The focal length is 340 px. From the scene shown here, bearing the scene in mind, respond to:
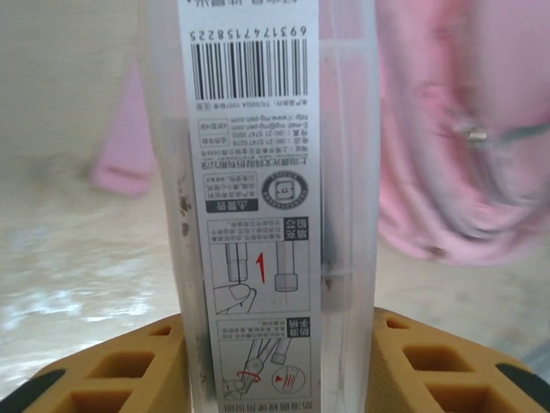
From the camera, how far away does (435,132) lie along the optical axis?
19.1 centimetres

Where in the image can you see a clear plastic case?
[259,172]

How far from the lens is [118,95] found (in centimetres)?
16.9

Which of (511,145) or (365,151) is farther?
(511,145)

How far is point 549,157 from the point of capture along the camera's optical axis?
213 mm

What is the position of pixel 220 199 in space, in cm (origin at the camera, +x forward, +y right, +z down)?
(6.2, -0.9, -0.1)

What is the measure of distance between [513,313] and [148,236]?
522 millimetres

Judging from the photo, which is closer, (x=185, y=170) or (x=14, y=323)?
(x=185, y=170)

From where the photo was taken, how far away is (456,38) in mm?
178

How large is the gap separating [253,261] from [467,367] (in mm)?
46

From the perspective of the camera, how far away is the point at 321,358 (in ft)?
0.235

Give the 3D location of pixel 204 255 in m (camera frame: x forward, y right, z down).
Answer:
(0.065, -0.013, 0.010)

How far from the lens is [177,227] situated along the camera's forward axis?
0.211 feet

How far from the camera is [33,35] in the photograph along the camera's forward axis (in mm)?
148

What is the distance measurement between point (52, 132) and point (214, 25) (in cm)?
13.7

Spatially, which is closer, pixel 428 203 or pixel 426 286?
pixel 428 203

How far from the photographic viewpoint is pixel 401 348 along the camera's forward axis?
7.0cm

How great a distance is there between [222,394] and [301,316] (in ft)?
0.083
